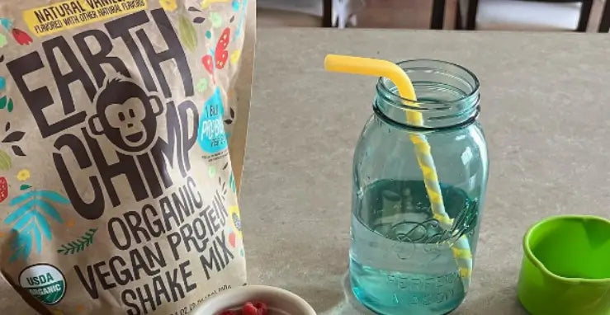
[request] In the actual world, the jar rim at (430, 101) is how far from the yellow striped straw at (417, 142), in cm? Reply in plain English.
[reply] Going straight from the jar rim at (430, 101) to the yellow striped straw at (417, 142) covers 3.5 cm.
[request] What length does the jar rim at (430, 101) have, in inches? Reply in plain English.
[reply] The real-world length of the jar rim at (430, 101) comes to approximately 2.9 in.
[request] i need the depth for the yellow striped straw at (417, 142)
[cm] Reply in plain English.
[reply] The yellow striped straw at (417, 142) lies at roughly 87.7 cm from the camera.
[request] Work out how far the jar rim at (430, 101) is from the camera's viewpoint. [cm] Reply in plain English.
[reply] The jar rim at (430, 101) lies at roughly 85.9 cm from the camera.
